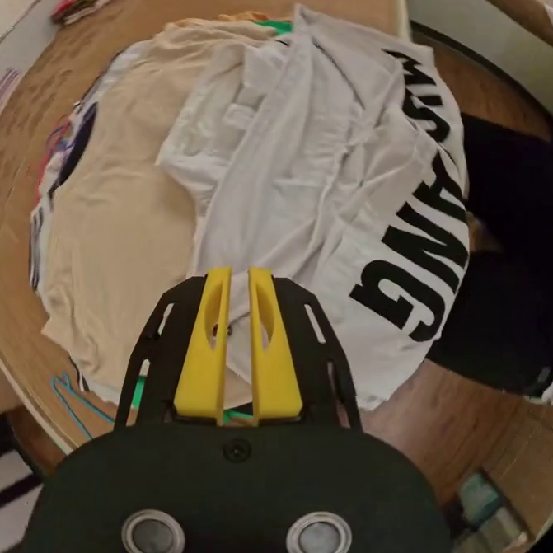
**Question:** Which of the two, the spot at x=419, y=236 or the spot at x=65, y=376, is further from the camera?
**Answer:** spot at x=65, y=376

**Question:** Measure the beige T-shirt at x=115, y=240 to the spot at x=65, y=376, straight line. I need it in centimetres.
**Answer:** 41.0

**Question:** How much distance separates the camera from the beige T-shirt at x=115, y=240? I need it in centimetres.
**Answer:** 27.3

